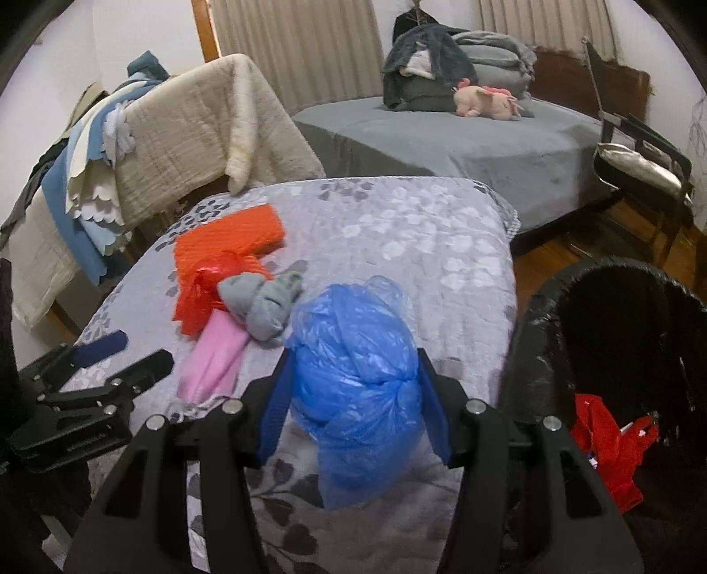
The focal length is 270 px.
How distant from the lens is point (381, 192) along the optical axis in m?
0.355

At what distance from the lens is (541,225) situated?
0.786m

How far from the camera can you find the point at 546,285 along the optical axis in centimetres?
17.5

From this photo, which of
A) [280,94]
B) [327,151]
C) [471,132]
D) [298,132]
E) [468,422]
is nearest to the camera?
[468,422]

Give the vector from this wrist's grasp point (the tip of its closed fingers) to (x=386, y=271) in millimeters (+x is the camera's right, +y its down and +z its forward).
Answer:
(28, -53, 115)

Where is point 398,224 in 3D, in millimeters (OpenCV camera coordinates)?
(48, -72, 294)

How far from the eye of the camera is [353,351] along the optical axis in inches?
4.05

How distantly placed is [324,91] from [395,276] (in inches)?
99.64

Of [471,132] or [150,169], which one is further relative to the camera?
[471,132]

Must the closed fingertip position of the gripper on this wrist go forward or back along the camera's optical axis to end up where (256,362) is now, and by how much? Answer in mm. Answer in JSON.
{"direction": "forward", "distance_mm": 69}

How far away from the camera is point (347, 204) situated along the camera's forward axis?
13.66 inches

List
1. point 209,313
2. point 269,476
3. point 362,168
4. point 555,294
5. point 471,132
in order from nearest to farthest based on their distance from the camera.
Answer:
point 269,476 → point 555,294 → point 209,313 → point 471,132 → point 362,168

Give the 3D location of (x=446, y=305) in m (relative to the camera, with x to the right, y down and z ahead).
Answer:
(0.071, 0.013, 0.202)

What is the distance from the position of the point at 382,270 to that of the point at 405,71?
4.312 ft

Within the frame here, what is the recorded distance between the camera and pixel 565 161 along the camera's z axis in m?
0.682

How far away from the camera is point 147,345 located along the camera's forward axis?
0.230 meters

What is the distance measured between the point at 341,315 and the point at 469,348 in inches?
4.15

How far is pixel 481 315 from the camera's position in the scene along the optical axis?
0.187 meters

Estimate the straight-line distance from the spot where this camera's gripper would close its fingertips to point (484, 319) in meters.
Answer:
0.111

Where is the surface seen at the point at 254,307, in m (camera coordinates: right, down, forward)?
(-0.071, 0.013, 0.184)

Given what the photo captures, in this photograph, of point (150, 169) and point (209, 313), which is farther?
point (150, 169)

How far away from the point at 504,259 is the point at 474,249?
0.101ft

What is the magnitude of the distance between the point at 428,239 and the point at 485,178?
0.500 m

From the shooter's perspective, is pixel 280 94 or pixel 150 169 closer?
pixel 150 169

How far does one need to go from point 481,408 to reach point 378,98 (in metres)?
2.187

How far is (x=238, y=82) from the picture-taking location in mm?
375

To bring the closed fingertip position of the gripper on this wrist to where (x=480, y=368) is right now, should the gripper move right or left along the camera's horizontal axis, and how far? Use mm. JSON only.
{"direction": "right", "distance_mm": 81}
